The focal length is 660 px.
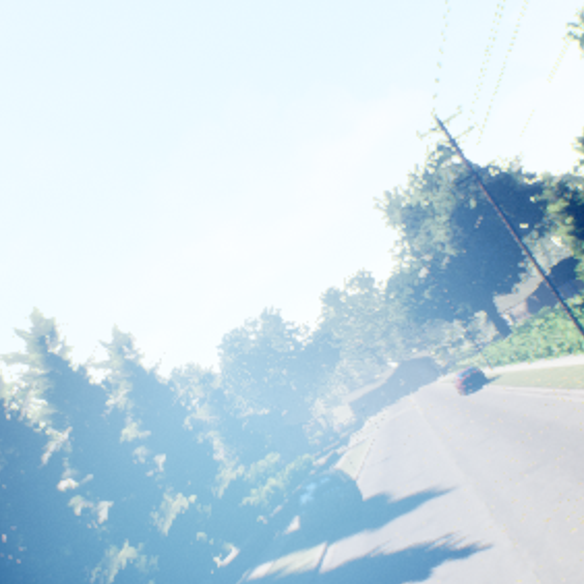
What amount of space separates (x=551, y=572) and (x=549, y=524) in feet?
6.83

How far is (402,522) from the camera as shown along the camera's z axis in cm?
1686

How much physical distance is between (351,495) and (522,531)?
10.3m

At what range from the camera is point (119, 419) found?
20.6 metres

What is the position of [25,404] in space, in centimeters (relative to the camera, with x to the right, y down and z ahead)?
(-712, 304, 1674)

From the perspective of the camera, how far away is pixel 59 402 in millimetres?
19879

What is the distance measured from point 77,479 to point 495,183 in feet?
228

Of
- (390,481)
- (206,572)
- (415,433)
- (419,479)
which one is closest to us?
(206,572)

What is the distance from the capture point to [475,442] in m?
23.9

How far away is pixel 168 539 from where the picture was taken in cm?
1950

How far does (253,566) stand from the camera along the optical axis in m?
22.0

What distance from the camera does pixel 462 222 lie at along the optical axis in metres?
77.0

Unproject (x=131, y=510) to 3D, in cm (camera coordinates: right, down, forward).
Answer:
(-489, 664, 1912)

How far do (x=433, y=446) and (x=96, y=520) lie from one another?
57.3 feet

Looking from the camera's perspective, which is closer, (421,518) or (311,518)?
(421,518)

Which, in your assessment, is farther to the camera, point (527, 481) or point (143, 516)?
point (143, 516)

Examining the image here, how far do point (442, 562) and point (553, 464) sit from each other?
419 centimetres

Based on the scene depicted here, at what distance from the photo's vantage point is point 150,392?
87.4ft

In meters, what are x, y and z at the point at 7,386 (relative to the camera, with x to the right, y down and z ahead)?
(-7.69, 2.57, 16.87)

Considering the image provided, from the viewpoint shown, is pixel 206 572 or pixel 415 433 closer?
pixel 206 572

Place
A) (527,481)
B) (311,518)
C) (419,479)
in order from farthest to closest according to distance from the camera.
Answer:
1. (419,479)
2. (311,518)
3. (527,481)

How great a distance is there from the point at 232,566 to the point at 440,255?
199 feet

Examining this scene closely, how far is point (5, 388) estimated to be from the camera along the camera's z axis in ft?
55.2
